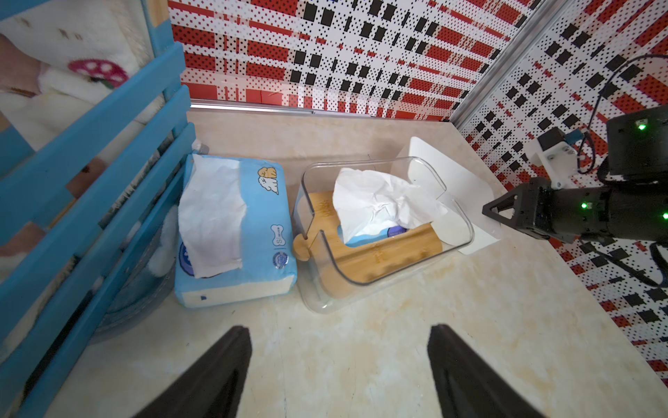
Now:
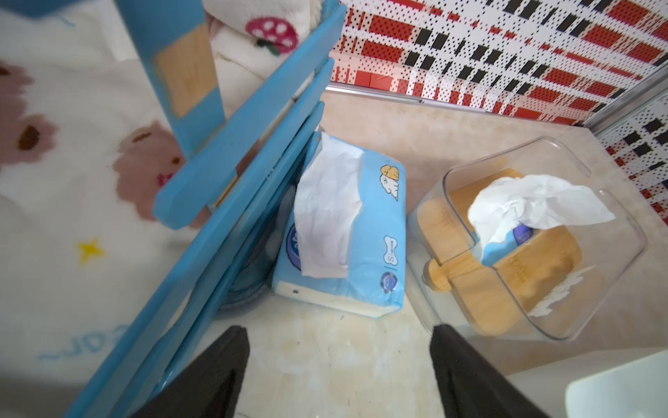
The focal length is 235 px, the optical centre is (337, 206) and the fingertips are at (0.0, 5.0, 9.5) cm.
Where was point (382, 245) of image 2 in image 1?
[269, 233]
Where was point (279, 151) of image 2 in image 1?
[135, 170]
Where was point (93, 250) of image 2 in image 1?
out of view
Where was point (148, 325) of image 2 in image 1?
out of view
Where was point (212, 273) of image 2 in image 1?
[66, 294]
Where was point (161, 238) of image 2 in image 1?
out of view
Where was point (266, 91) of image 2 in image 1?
[82, 124]
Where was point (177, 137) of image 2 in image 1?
out of view
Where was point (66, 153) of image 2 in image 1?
out of view
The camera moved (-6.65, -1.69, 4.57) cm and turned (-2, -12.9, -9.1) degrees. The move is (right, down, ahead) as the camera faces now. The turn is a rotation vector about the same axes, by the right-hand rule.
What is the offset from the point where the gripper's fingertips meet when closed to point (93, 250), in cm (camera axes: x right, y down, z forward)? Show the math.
Same point in image 1: out of view, so can't triangulate
Depth: about 10.7 cm
Right of the camera = (x - centre x) * depth / focal length = (93 - 337) * 10.7 / 235 = -11.1 cm
Down from the camera = (y - centre y) * depth / focal length = (250 - 206) * 10.7 / 235 = 2.0 cm
From the fingertips = (right, down, depth) - fingertips = (-11.1, 2.0, 10.7) - (0.0, 5.0, 9.5) = (-11.1, -3.0, 1.2) cm
Between the fingers? no
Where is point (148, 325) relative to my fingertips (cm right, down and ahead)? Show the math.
Same point in image 1: out of view, so can't triangulate
Depth: about 9.2 cm
Right of the camera: about -7.5 cm
Down from the camera: about 4.4 cm
From the fingertips = (right, down, depth) - fingertips = (-7.5, 4.4, 9.2) - (0.0, 5.0, 9.5) = (-7.5, -0.6, -0.3) cm
Between the fingers? no
